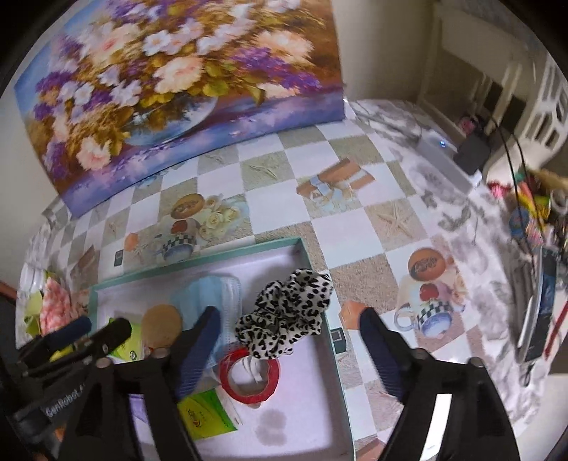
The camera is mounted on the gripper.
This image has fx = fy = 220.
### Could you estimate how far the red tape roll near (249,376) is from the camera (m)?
It's 0.182 m away.

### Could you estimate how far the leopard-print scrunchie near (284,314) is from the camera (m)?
It's 0.180 m away.

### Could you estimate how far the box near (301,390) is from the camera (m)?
It's 0.173 m away.

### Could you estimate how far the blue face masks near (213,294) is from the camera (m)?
It's 0.196 m away.

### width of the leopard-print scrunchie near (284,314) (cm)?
I'd say 5.6 cm.

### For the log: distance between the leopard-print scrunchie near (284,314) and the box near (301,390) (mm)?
78 mm

